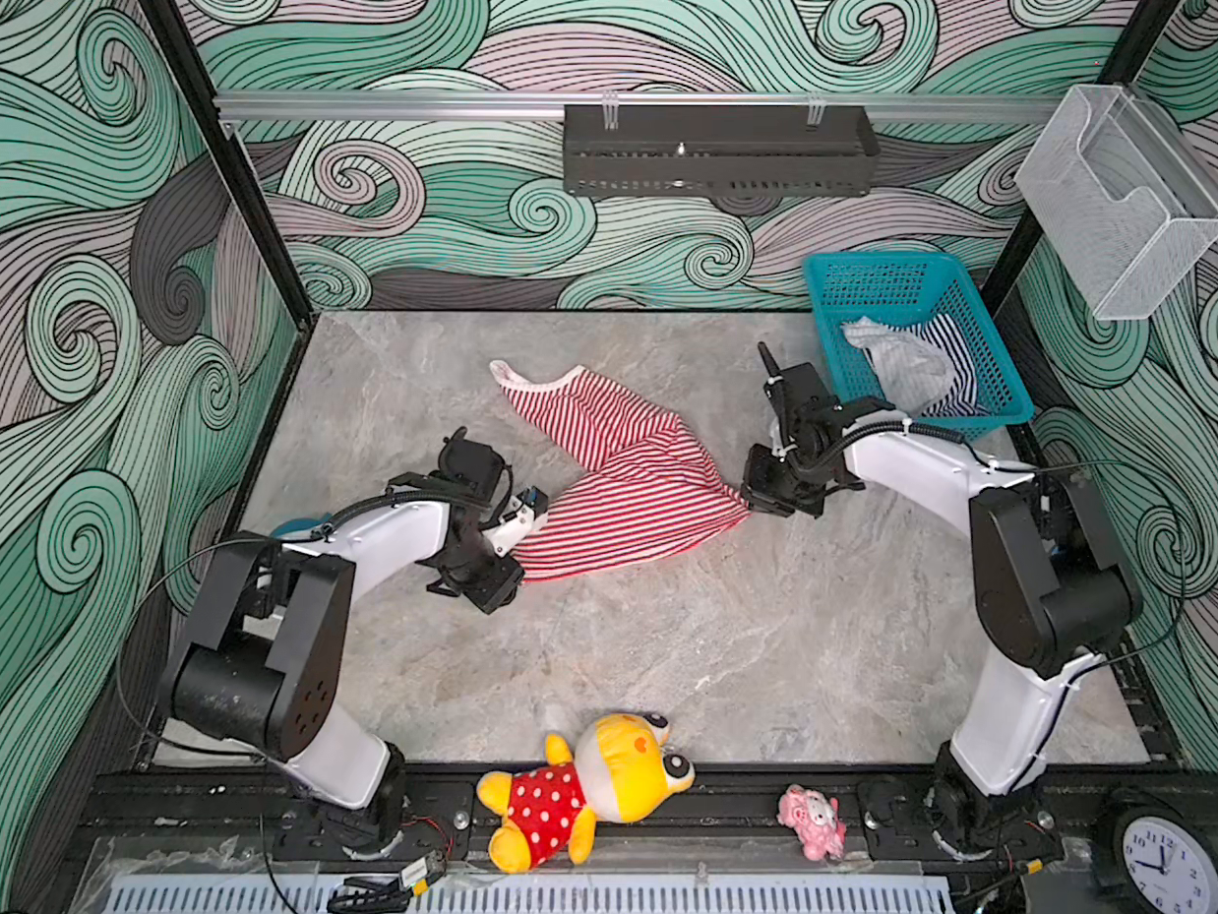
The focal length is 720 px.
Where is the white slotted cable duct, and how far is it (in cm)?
(122, 897), 71.0 cm
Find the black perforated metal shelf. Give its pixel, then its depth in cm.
(815, 148), 97.0 cm
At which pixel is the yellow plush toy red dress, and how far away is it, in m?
(621, 769), 0.715 m
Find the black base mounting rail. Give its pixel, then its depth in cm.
(148, 824), 75.4 cm
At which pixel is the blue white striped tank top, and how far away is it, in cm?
(962, 400), 104.6 cm
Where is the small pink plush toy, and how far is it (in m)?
(819, 822), 0.716 m
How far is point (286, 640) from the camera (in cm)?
45.8
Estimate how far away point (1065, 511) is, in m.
0.541
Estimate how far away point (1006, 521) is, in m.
0.499
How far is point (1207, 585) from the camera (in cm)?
81.8
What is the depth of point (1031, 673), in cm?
51.5
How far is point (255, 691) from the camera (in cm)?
44.9
